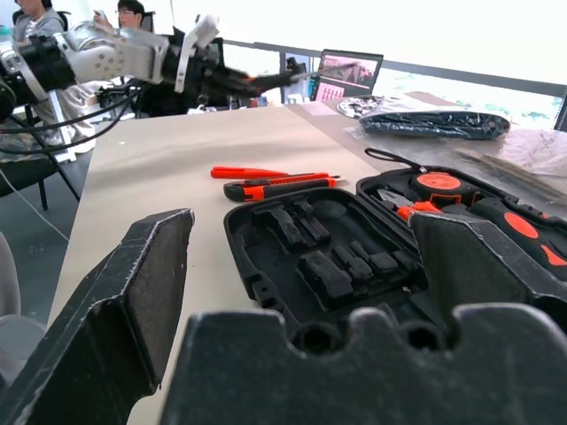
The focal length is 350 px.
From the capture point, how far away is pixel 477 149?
1.689ft

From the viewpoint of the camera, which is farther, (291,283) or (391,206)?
(391,206)

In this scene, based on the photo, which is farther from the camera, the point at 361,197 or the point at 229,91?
the point at 229,91

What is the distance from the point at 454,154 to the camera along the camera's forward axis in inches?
20.21

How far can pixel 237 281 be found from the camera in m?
0.304

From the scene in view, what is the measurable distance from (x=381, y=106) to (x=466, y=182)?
12.27 inches

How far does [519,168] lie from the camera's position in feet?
1.438

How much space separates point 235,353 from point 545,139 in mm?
632

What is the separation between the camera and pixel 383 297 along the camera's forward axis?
0.268 meters

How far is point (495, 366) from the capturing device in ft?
0.136

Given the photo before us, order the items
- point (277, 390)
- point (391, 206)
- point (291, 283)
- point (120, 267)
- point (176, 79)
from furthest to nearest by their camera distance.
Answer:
point (176, 79) → point (391, 206) → point (291, 283) → point (120, 267) → point (277, 390)

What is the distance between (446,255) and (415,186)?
0.329 m

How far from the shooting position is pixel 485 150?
50.4 cm

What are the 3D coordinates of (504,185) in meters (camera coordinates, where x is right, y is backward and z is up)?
(0.272, -0.428, 0.030)

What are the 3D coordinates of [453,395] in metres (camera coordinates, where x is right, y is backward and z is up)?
(0.019, -0.038, -0.020)

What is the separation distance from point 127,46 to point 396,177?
1.147 feet

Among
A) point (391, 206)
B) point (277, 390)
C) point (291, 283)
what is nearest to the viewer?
point (277, 390)

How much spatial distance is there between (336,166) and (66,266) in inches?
13.86

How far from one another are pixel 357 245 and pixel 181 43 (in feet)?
1.069

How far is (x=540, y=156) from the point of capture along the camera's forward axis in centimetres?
46.6

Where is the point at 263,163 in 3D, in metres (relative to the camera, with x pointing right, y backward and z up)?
(-0.025, -0.512, 0.068)

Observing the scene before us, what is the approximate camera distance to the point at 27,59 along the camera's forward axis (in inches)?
14.77
